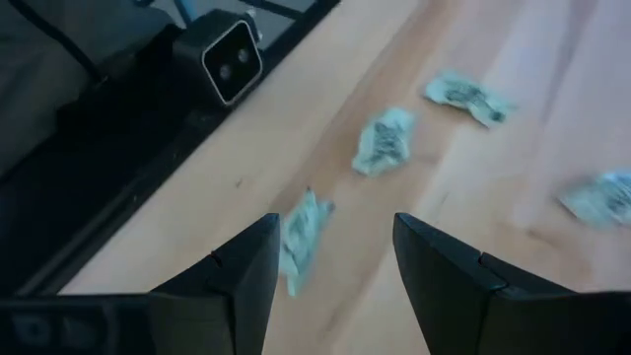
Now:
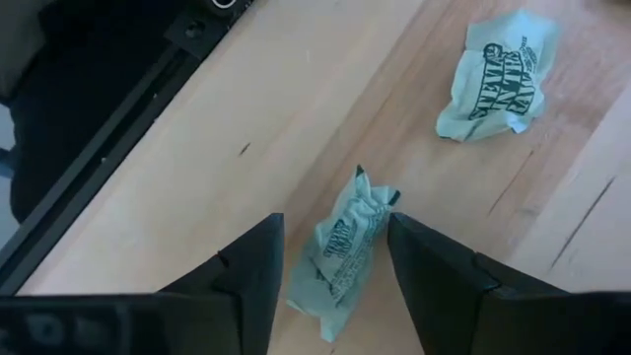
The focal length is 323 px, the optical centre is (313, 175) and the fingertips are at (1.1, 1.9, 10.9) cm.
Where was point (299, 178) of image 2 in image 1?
[273, 200]
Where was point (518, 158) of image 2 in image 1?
[399, 181]
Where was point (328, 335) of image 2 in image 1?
[292, 291]
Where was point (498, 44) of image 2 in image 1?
[383, 124]
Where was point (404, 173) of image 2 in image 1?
[336, 192]
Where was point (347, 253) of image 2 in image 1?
[303, 235]
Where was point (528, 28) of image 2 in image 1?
[398, 116]
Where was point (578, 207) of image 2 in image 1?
[432, 205]
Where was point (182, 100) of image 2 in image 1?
[196, 158]
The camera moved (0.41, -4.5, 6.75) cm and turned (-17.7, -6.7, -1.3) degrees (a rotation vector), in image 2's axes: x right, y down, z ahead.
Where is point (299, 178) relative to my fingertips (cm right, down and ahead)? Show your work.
In image 1: (273, 200)
Lens distortion: small
With the camera's turn undone = (273, 200) rotated by (17.7, 6.7, 1.3) degrees = (311, 98)
Shift in y = 98 - 178 = -80 px
Pixels from centre = 98 - 175 = -77 px
Depth = (focal length * move down - pixels from centre * move ahead) / shift = (323 * (-4.5) - (-77) * 6.75) / (-80) = (-1453.5 - (-519.75)) / (-80) = -933.75 / (-80) = 11.7 cm
Right of the camera = (x - centre x) * depth / focal length = (299 - 313) * 11.7 / 323 = -0.5 cm
Down from the camera = (y - centre y) * depth / focal length = (178 - 175) * 11.7 / 323 = 0.1 cm
Offset = (right, down, depth) - fingertips = (-0.5, 0.1, 11.7) - (1.1, 1.9, 10.9) = (-1.6, -1.8, 0.8) cm
Would closing now pinch that exact spot? maybe
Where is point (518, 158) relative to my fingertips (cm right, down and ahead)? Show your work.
In image 1: (399, 181)
Lens distortion: small
With the camera's turn undone = (399, 181) rotated by (17.7, 6.7, 1.3) degrees = (447, 79)
Shift in y = 79 - 158 = -79 px
Pixels from centre = 79 - 175 = -96 px
Depth = (focal length * move down - pixels from centre * move ahead) / shift = (323 * (-4.5) - (-96) * 6.75) / (-79) = (-1453.5 - (-648)) / (-79) = -805.5 / (-79) = 10.2 cm
Right of the camera = (x - centre x) * depth / focal length = (518 - 313) * 10.2 / 323 = 6.5 cm
Down from the camera = (y - centre y) * depth / focal length = (158 - 175) * 10.2 / 323 = -0.5 cm
Offset = (right, down, depth) - fingertips = (6.5, -0.5, 10.2) - (1.1, 1.9, 10.9) = (5.4, -2.4, -0.7) cm
Would closing now pinch that exact spot? no
